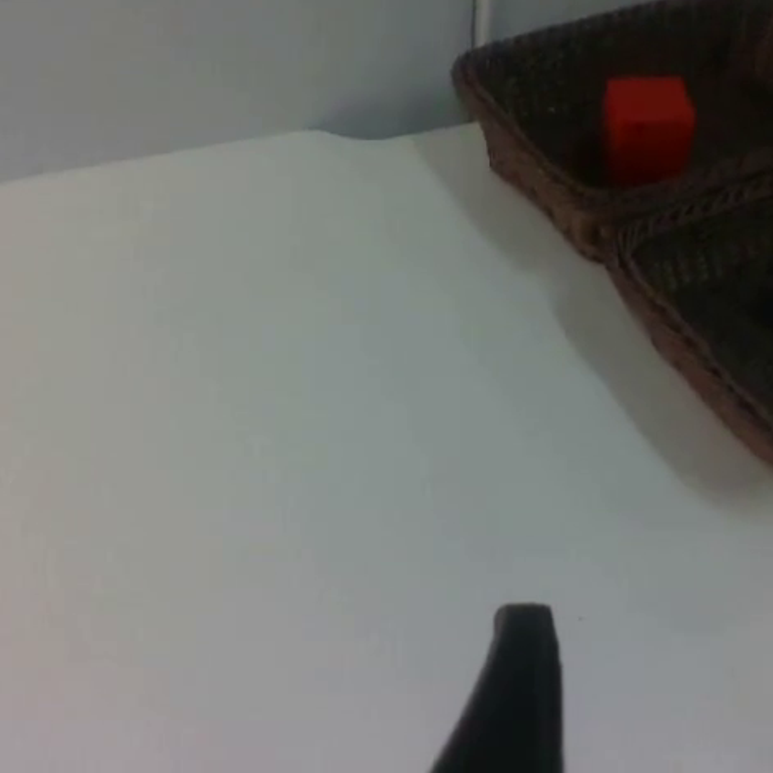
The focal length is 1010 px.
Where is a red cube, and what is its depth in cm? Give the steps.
Pixel: (648, 112)
Endpoints: (606, 132), (693, 129)
Span in pixels = sqrt((693 - 606)^2 + (132 - 129)^2) = 87 px
Physical span ≈ 5.6 cm
Depth = focal length * physical span / span in pixels = 1010 * 5.6 / 87 = 65.0 cm
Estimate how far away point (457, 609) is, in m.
0.49
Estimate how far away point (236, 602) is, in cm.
49.3
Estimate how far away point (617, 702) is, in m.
0.46
